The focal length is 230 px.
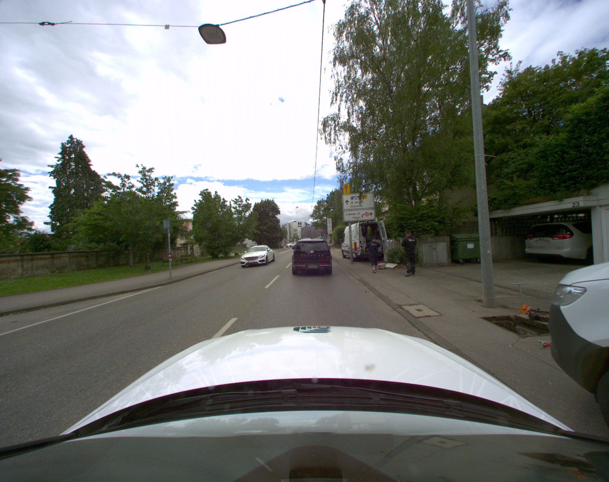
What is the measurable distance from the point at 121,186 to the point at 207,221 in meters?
11.1

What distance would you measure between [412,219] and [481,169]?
6.89 metres

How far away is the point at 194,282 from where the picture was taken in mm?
10179

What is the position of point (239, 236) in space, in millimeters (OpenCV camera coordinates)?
(-8069, -378, 26487)

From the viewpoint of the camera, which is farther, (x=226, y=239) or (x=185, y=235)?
(x=226, y=239)

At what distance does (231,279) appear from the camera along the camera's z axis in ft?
32.6

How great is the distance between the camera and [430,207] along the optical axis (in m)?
11.3

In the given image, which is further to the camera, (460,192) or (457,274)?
(460,192)

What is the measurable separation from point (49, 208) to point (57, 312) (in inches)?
1734

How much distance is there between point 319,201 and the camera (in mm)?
54308

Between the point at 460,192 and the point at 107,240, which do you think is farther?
the point at 107,240

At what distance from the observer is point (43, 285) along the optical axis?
32.3 ft

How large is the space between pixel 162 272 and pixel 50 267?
6.66 metres

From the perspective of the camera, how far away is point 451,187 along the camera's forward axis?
50.6 ft

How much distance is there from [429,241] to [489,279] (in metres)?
6.93

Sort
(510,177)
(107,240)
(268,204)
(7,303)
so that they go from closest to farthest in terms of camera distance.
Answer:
(7,303), (510,177), (107,240), (268,204)

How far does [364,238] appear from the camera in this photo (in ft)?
50.9

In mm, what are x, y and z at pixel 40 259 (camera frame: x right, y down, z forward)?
(-15684, 1174, 13331)

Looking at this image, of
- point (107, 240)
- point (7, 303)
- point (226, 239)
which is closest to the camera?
point (7, 303)

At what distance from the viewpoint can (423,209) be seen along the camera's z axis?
1103 centimetres

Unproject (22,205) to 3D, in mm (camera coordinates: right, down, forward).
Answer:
(-42822, -5012, 34136)

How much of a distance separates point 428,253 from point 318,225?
45224 millimetres

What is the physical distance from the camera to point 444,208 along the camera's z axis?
1111 centimetres
